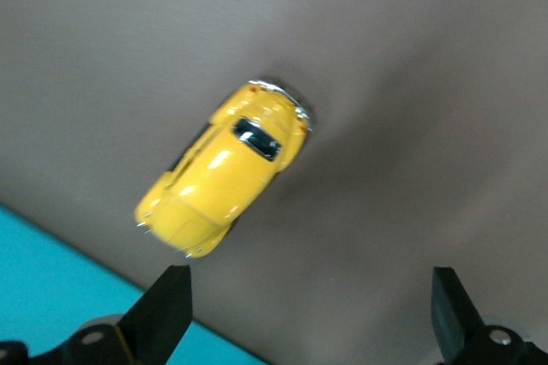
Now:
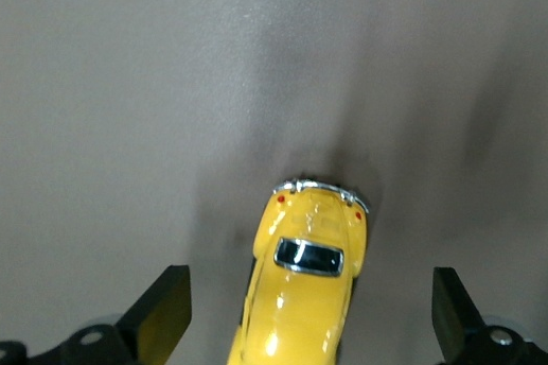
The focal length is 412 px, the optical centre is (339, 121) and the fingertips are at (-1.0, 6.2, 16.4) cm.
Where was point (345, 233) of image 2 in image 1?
[287, 136]
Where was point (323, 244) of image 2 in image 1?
[270, 135]
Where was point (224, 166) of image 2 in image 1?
[220, 45]
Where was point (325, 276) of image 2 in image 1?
[262, 156]
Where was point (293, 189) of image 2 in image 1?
[265, 87]
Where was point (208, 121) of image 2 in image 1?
[228, 11]
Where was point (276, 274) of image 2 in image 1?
[228, 137]
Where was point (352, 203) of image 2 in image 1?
[302, 118]
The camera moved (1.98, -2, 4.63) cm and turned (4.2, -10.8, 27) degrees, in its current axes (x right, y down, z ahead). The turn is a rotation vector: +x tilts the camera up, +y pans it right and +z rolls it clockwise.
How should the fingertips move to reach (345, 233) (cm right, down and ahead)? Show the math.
In image 1: (287, 136)
Lens distortion: small
With the camera's turn undone = (287, 136) rotated by (-4.2, 10.8, -27) degrees = (382, 169)
Shift in y = 169 - 233 = -64 px
Pixels from centre = 169 - 121 = 48 px
Depth = (focal length * move down - pixels from centre * move ahead) / shift = (412 * (-2) - 48 * 4.63) / (-64) = (-824 - 222.24) / (-64) = -1046.24 / (-64) = 16.3 cm
Right of the camera = (x - centre x) * depth / focal length = (345 - 339) * 16.3 / 412 = 0.2 cm
Down from the camera = (y - centre y) * depth / focal length = (233 - 121) * 16.3 / 412 = 4.4 cm
Offset = (right, down, depth) - fingertips = (0.2, 4.4, 16.3) - (-1.0, 6.2, 16.4) = (1.2, -1.8, -0.1) cm
Would the fingertips close on that exact spot? maybe
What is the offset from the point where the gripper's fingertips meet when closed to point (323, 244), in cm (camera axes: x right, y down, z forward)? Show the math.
In image 1: (270, 135)
Lens distortion: small
With the camera's turn undone = (270, 135) rotated by (-4.2, 10.8, -27) degrees = (366, 176)
Shift in y = 176 - 244 = -68 px
Pixels from centre = 176 - 121 = 55 px
Depth = (focal length * move down - pixels from centre * move ahead) / shift = (412 * (-2) - 55 * 4.63) / (-68) = (-824 - 254.65) / (-68) = -1078.65 / (-68) = 15.9 cm
Right of the camera = (x - centre x) * depth / focal length = (323 - 339) * 15.9 / 412 = -0.6 cm
Down from the camera = (y - centre y) * depth / focal length = (244 - 121) * 15.9 / 412 = 4.7 cm
Offset = (right, down, depth) - fingertips = (-0.6, 4.7, 15.9) - (-1.0, 6.2, 16.4) = (0.4, -1.5, -0.5) cm
Would the fingertips close on that exact spot? maybe
